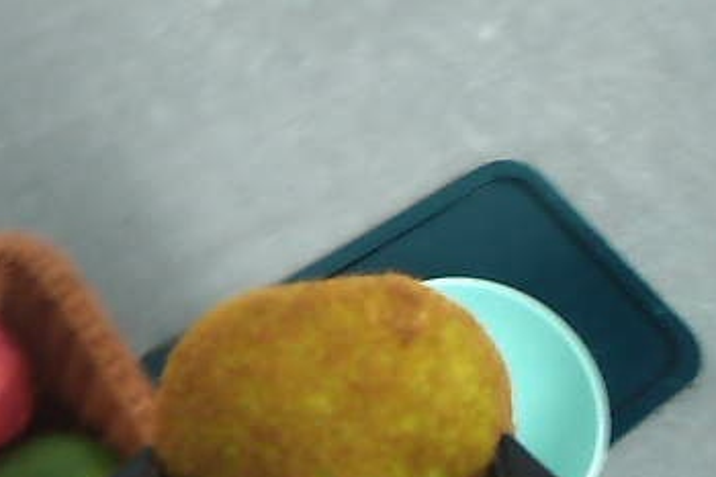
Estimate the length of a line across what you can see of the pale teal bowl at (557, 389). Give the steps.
Actual span ≈ 10.2 cm
Opposite edges: (487, 281), (598, 475)
Span in pixels = √((598 - 487)² + (475 - 281)²) = 224 px
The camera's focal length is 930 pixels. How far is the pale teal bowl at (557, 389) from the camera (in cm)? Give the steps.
Depth = focal length × actual span / span in pixels = 930 × 10.2 / 224 = 42.3 cm
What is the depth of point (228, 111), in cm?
55.2
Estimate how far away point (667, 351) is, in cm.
49.3
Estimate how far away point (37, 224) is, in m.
0.500
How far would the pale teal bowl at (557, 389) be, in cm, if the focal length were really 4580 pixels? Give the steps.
Depth = focal length × actual span / span in pixels = 4580 × 10.2 / 224 = 208.6 cm
